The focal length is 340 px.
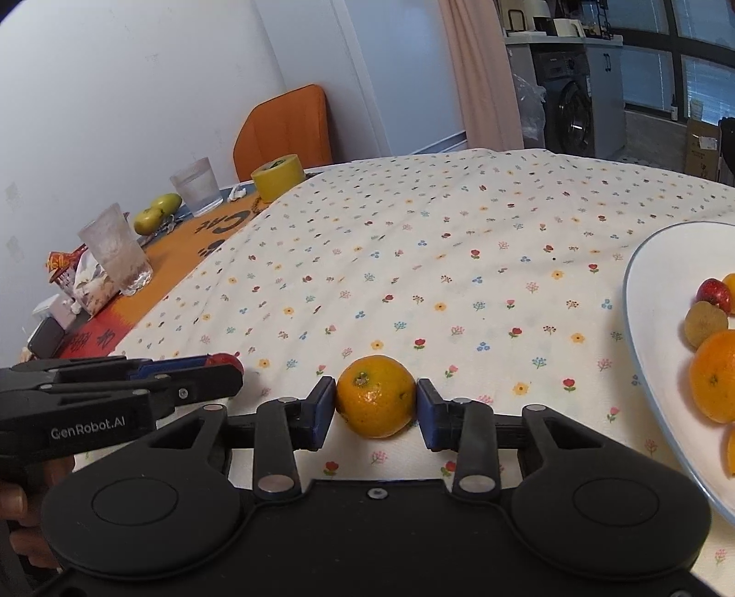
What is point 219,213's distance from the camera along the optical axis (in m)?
0.551

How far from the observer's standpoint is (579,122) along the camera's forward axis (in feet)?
4.497

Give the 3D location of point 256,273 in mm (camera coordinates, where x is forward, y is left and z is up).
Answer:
(317, 118, 29)

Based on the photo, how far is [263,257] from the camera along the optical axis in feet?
1.099

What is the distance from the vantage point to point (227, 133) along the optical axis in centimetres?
108.9

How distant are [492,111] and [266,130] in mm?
792

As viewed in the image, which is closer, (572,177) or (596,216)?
(596,216)

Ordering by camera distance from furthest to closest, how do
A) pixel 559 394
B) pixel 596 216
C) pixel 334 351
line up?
pixel 596 216 → pixel 334 351 → pixel 559 394

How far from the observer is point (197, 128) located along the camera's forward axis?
1.008 meters

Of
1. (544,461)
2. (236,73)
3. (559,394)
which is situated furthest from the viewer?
(236,73)

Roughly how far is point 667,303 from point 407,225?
215 mm

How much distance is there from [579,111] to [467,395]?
6.089 feet

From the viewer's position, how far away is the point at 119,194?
914mm

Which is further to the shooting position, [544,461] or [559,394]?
[559,394]

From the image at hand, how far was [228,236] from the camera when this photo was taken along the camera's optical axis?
1.433ft

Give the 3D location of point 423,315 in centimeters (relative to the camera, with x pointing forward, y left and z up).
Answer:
(21.6, -2.8, -0.7)

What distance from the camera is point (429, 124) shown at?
0.949 meters

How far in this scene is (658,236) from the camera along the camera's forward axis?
15.0 cm

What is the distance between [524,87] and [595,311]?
1.299m

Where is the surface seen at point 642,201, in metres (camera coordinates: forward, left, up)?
(0.243, -0.251, 0.097)

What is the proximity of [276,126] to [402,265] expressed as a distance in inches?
41.28

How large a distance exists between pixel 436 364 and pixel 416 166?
325 millimetres

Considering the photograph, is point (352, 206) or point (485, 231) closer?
point (485, 231)
